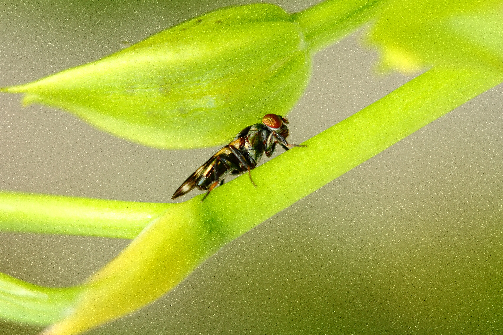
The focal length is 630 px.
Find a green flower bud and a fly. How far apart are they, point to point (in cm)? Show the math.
Green flower bud: at (189, 79), depth ≈ 2.8 cm
Fly: at (239, 155), depth ≈ 3.8 cm
Offset across the image ≈ 0.4 cm
Depth offset = 3.8 − 2.8 = 1.0 cm
Distance = √(offset across the image² + depth offset²) = √(0.4² + 1.0²) = 1.1 cm
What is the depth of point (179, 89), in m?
0.03
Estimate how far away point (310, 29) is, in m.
0.03
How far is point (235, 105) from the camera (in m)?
0.03
